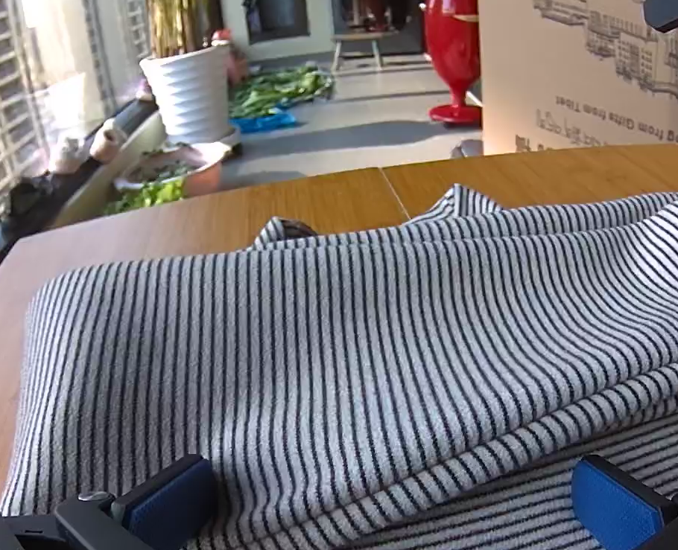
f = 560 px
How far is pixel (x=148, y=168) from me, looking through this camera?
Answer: about 65.6 inches
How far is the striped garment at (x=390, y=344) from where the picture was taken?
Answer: about 6.3 inches
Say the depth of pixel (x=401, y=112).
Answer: about 93.1 inches
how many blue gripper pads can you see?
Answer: there are two blue gripper pads.
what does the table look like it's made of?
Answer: wood, or something with a wood finish
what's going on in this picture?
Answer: a striped piece of fabric lies on a wooden table in front of a gripper, with potted plants, a shiny red object and a printed box behind it.
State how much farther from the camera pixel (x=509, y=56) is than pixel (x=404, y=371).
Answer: about 29.2 inches
